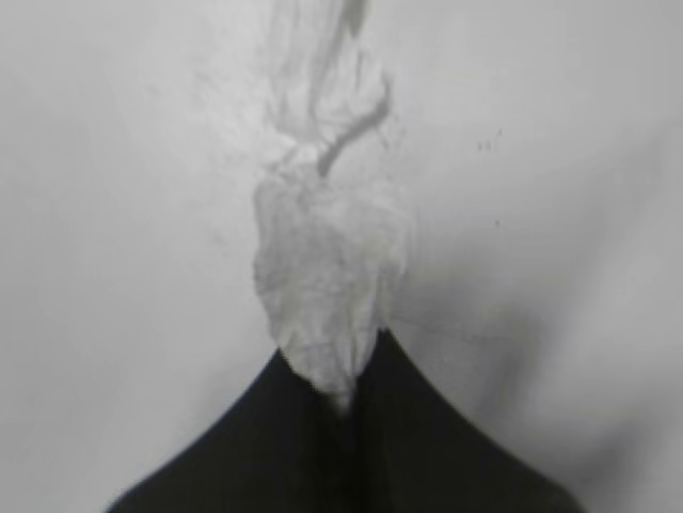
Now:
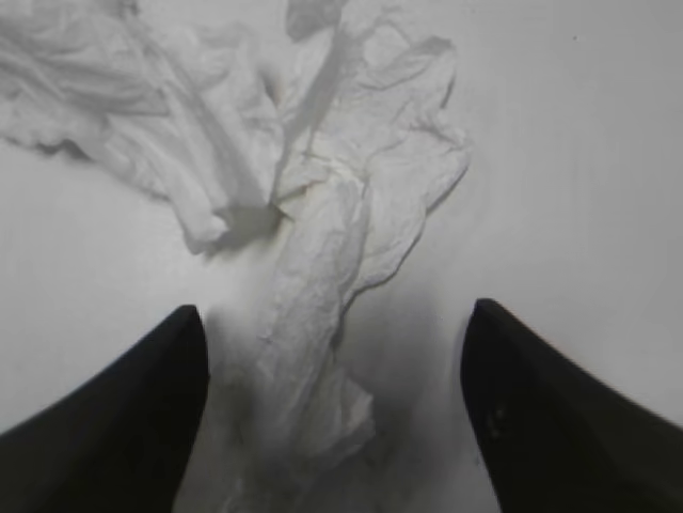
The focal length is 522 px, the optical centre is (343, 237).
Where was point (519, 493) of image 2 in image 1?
on the gripper
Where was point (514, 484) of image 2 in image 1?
on the gripper
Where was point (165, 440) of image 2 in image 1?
on the gripper
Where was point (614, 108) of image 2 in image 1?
out of view
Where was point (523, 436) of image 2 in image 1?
on the gripper
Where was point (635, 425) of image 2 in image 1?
on the gripper
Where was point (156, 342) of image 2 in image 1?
on the gripper
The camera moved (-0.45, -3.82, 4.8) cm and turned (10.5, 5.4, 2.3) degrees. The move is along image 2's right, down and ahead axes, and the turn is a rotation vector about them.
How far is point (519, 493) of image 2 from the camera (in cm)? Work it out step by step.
In image 1: it moves with the camera, so can't triangulate
Estimated depth: about 9.4 cm
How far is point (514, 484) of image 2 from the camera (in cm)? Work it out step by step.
In image 1: it moves with the camera, so can't triangulate
Estimated depth: about 9.5 cm
